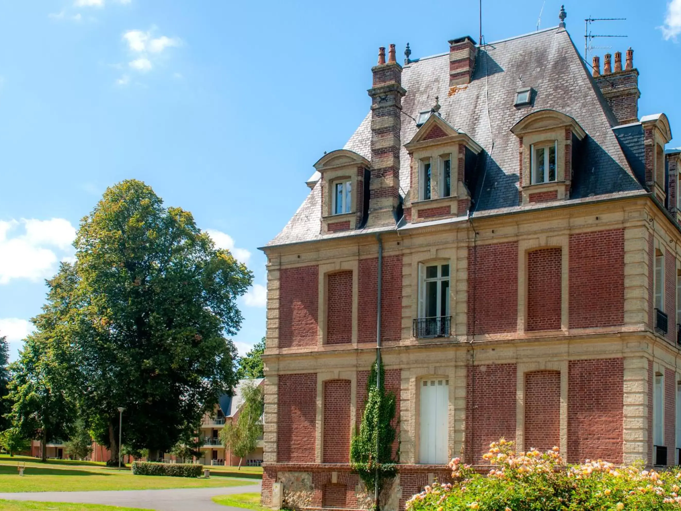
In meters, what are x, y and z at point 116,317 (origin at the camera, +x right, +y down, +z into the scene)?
(-10.51, 2.93, 41.09)

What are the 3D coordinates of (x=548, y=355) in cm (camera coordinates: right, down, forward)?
(504, 243, 2115)

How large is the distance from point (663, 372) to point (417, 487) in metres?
6.83

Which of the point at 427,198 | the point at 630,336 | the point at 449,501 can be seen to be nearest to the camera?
the point at 449,501

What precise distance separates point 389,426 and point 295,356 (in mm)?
3616

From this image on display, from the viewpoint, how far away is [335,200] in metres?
25.5

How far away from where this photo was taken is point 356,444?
2336 centimetres

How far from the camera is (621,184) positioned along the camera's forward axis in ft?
68.7

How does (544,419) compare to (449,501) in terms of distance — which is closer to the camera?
(449,501)

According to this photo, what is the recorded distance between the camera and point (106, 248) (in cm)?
4263

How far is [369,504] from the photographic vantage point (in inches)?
895

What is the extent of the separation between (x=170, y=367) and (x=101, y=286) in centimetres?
505

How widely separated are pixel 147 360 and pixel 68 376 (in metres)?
3.92

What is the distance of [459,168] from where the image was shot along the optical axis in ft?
75.9

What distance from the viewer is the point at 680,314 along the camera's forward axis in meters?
24.4

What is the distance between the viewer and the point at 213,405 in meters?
44.7

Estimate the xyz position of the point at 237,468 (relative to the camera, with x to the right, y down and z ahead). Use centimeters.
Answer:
(-821, 1691, 6968)

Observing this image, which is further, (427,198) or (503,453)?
(427,198)

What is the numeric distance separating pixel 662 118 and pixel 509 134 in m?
3.97

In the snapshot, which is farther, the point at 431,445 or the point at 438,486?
the point at 431,445

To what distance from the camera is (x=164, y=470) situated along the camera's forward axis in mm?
40679

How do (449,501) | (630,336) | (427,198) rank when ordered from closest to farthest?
(449,501) < (630,336) < (427,198)

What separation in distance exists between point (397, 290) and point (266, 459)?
244 inches
